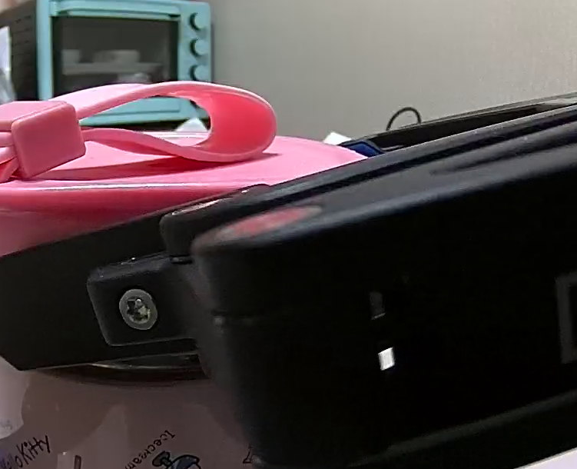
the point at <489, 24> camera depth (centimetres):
90.0
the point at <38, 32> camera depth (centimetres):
100.3
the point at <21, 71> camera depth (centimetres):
105.2
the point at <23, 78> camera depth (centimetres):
105.1
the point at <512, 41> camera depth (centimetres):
88.1
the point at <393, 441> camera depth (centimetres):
4.7
